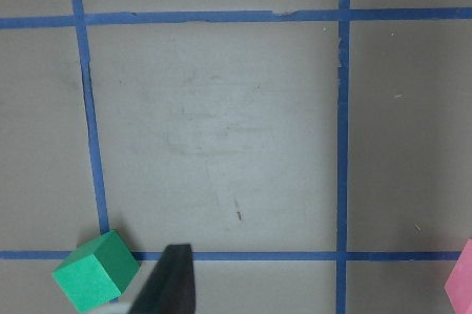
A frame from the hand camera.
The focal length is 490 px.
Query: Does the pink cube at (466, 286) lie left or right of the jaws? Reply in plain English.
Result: To grasp the pink cube at (466, 286), the jaws have to slide right.
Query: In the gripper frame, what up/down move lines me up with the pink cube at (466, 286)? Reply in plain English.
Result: In the gripper's own frame, the vertical correction needed to align with the pink cube at (466, 286) is 16.0 cm down.
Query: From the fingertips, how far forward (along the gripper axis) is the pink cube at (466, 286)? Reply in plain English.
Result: The approach-axis offset between the TCP and the pink cube at (466, 286) is 27.2 cm.
